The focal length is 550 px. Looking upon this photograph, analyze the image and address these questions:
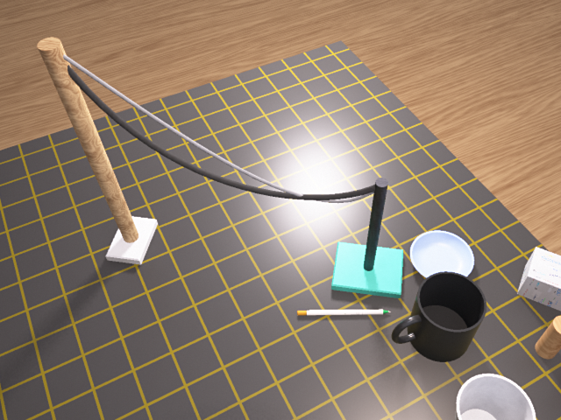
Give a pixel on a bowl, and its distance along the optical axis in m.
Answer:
[441, 254], 0.856 m

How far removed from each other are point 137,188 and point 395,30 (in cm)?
169.5

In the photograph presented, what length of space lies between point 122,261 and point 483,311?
0.54 m

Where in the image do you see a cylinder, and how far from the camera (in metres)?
(555,337), 0.701 metres

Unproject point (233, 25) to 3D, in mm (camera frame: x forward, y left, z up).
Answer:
(2365, 199, 789)

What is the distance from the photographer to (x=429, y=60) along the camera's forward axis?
2.17 m

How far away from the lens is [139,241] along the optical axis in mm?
882

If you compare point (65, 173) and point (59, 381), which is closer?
point (59, 381)

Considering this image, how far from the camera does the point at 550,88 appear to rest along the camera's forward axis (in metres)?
2.04

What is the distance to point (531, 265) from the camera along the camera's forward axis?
0.78 metres

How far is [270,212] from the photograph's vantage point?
36.52 inches

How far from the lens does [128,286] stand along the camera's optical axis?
848 millimetres

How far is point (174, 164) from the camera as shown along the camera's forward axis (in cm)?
100.6

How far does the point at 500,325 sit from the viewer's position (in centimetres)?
78.0

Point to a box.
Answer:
(550,279)

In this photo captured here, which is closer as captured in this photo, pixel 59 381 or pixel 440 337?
pixel 440 337

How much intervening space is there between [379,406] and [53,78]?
22.27 inches

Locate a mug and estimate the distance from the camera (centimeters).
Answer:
(446, 310), 79.4 centimeters

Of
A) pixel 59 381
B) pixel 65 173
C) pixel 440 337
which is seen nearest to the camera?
pixel 440 337

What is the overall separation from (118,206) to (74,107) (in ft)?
0.61

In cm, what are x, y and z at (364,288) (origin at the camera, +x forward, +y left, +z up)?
(81.1, -12.4, -11.7)
